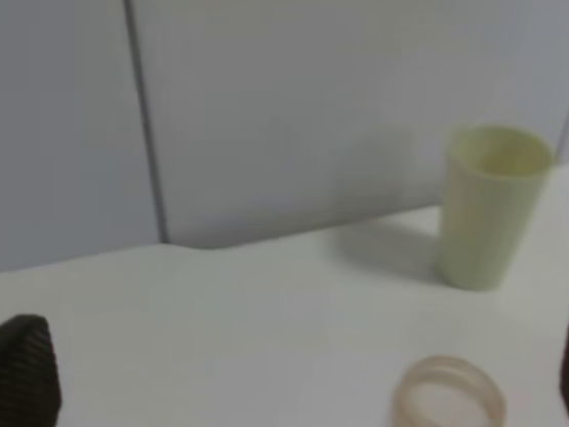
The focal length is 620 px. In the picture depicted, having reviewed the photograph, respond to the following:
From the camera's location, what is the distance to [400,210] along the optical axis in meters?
0.543

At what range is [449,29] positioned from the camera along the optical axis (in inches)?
18.74

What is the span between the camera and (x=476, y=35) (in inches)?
19.26

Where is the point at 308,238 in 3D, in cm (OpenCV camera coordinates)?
(1.9, 2.0, 49.4)

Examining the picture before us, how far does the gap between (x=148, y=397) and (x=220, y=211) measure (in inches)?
7.02

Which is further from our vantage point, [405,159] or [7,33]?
[405,159]

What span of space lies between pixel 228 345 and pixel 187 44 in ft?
0.640

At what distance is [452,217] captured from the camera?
440 millimetres

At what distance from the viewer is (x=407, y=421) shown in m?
0.353

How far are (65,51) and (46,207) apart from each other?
11.6cm

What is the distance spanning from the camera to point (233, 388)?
0.364 metres

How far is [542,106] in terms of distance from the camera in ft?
1.808

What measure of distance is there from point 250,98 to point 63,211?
0.518 ft

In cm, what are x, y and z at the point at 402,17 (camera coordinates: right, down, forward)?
(8.5, -14.1, 45.3)

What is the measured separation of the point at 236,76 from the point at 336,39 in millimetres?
76

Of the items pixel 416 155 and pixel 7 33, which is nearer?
pixel 7 33

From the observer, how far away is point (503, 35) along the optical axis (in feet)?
1.636

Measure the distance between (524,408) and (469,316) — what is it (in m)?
0.076

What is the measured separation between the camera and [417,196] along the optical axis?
21.52 inches

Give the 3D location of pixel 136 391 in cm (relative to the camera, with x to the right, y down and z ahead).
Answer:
(-8.4, 10.1, 35.8)
